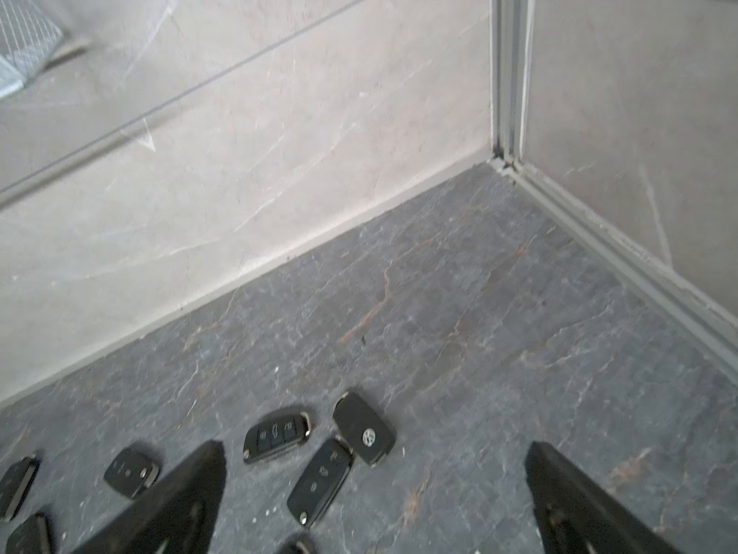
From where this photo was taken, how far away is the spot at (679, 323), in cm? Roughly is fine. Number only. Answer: 26
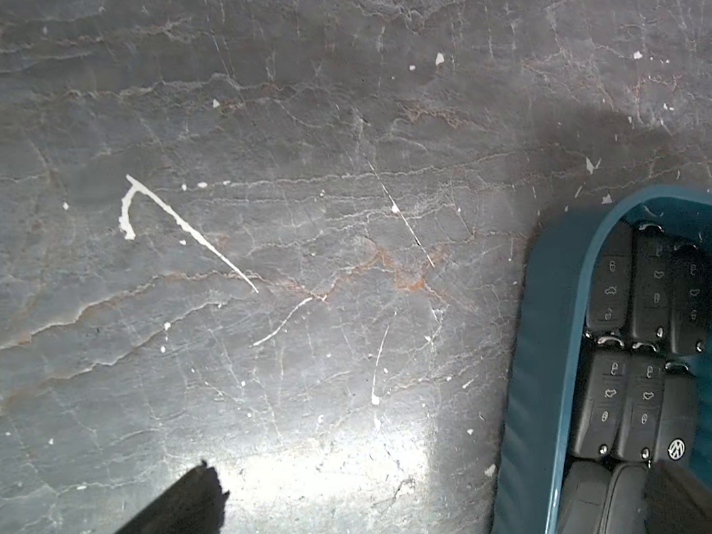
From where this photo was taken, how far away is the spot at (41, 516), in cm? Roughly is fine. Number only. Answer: 21
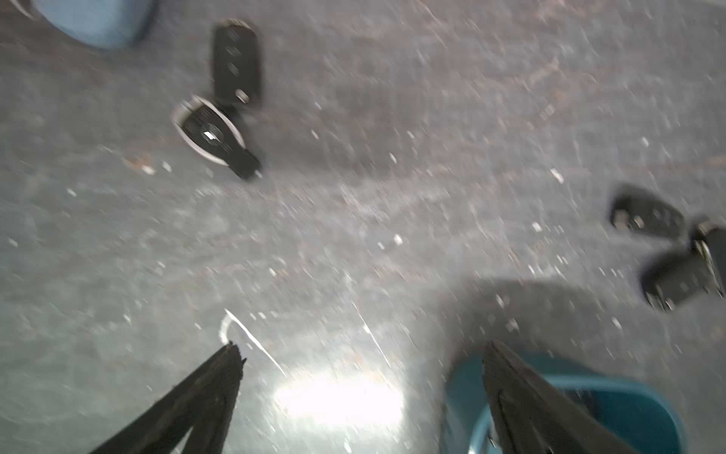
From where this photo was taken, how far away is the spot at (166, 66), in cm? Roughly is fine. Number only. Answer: 21
